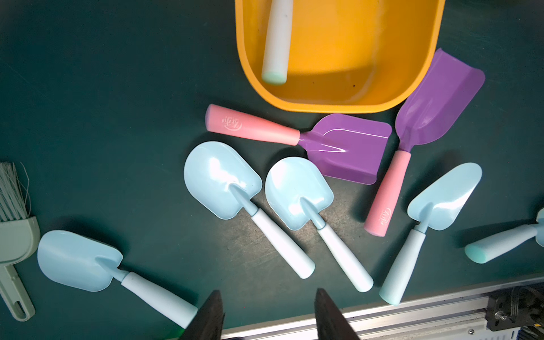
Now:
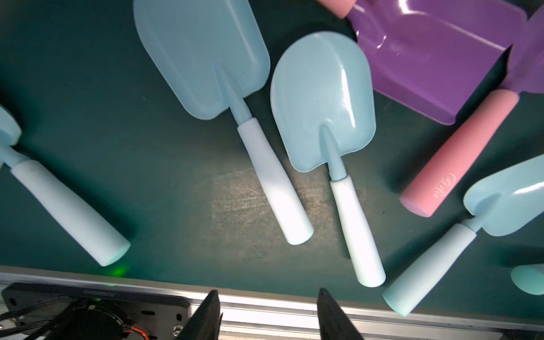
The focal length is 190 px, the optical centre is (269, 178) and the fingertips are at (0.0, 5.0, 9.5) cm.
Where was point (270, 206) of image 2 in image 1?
[283, 255]
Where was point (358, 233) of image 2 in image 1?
[344, 257]
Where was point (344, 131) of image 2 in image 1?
[315, 199]
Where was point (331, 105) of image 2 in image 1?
[302, 188]
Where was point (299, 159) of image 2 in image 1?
[293, 223]
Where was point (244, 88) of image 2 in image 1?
[249, 193]
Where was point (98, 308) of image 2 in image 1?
out of view
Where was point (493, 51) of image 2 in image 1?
[382, 139]
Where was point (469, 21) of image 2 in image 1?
[363, 129]
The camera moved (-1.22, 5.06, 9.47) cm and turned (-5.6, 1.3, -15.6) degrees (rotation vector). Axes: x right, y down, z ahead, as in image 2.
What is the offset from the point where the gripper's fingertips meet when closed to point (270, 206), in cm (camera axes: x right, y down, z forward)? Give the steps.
Same point in image 1: (283, 255)
Lens distortion: small, but non-square pixels can throw off triangulation
Depth by eye: about 18.5 cm
Right of the camera = (x - centre x) * depth / focal length = (270 - 269) * 18.5 / 190 = 0.1 cm
Down from the camera = (y - centre y) * depth / focal length = (206 - 178) * 18.5 / 190 = 2.7 cm
From the fingertips = (right, down, depth) - fingertips = (0.1, 2.7, 18.5) - (0.0, 5.0, 9.5) = (0.1, -2.3, 9.0) cm
Between the fingers? no
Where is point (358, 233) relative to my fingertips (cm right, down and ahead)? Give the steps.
Same point in image 1: (344, 257)
Lens distortion: small
With the camera's turn undone = (344, 257) rotated by (5.6, -1.3, 15.6) degrees = (316, 251)
Shift in x = 316 - 358 = -42 px
Pixels from centre = 316 - 269 = 47 px
Depth = (focal length * move right - pixels from centre * move ahead) / shift = (190 * (-1.22) - 47 * 9.47) / (-42) = (-231.8 - 445.09) / (-42) = -676.89 / (-42) = 16.1 cm
Right of the camera: about 7.6 cm
Down from the camera: about 4.3 cm
From the fingertips = (right, down, depth) - fingertips = (7.6, 4.3, 16.1) - (0.0, 5.0, 9.5) = (7.6, -0.7, 6.6) cm
Between the fingers? no
